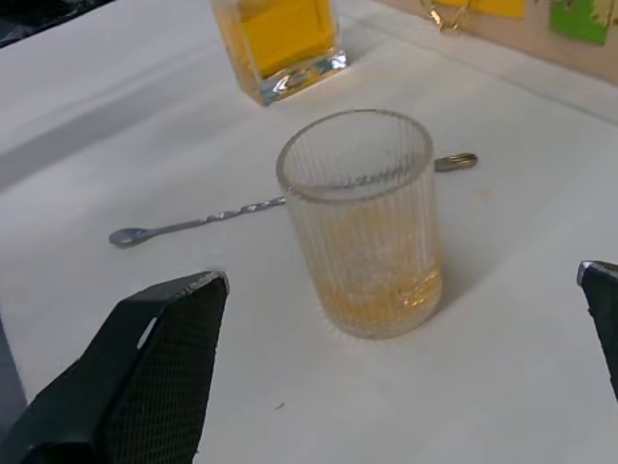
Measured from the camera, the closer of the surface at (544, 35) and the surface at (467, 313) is the surface at (467, 313).
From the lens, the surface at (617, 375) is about 8.7 cm away.
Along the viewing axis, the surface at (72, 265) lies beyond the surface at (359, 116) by 10.9 cm.
